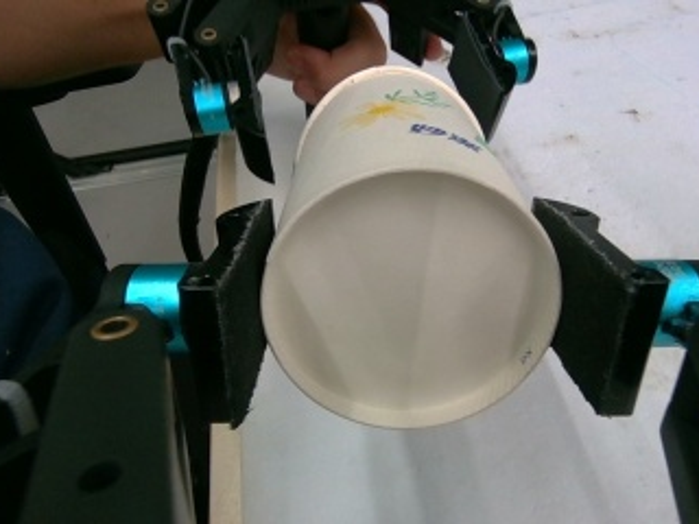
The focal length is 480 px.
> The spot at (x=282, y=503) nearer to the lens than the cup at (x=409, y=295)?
no
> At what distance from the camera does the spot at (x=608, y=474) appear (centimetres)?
~16.1 centimetres
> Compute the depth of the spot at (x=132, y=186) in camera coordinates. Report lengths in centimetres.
~128.7 centimetres
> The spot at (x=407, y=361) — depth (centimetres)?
~8.8 centimetres
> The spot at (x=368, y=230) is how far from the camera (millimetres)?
~79 millimetres
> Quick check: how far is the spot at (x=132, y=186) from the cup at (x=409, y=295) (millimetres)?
~1358 millimetres
